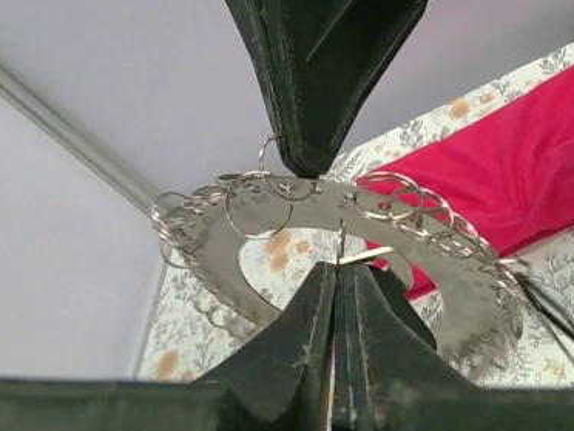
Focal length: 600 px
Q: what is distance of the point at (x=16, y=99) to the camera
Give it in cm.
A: 89.1 centimetres.
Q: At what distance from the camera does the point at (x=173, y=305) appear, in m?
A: 0.906 metres.
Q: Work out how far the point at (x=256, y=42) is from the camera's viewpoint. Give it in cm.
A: 19.6 centimetres.
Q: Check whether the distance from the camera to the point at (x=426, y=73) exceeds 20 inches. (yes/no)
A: Yes.
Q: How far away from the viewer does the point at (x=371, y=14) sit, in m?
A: 0.211 metres.
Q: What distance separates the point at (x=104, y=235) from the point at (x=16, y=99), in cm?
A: 23.0 centimetres.
